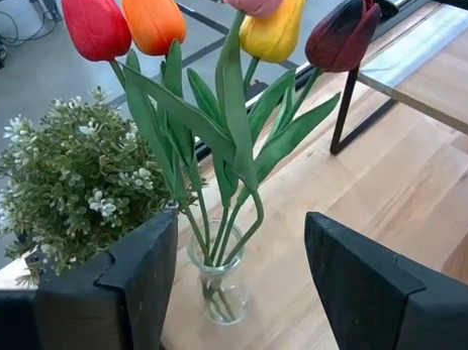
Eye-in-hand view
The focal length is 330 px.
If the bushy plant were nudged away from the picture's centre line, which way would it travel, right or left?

left

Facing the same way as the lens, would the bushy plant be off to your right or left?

left

